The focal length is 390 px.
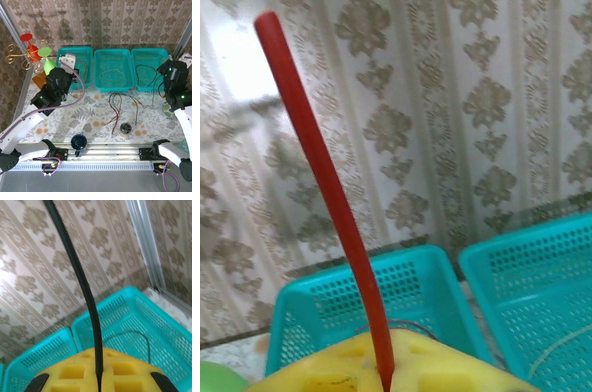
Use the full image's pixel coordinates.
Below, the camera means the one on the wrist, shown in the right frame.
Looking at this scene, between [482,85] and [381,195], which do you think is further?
[381,195]

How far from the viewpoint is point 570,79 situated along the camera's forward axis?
1.797 ft

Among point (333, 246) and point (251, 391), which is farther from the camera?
point (333, 246)

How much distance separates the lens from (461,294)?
1.663 feet

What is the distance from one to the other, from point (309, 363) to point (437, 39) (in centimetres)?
48.5

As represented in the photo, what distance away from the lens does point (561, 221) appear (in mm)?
584

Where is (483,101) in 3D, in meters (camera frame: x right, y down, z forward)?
(0.120, -0.129, 0.543)

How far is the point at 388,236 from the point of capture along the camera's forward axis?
626mm

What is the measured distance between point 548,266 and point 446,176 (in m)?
0.212

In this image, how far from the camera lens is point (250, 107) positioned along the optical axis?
49.8cm

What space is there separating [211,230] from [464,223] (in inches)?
15.48

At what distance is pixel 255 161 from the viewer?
1.748 ft

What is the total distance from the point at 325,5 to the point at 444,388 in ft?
1.550

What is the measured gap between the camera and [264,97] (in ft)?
1.623

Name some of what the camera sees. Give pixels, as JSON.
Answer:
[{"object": "red cable", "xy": [326, 183]}]

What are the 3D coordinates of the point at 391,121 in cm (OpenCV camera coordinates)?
(-0.7, -10.1, 53.7)

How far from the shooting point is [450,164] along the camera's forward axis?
582 mm

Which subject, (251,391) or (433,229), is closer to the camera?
(251,391)
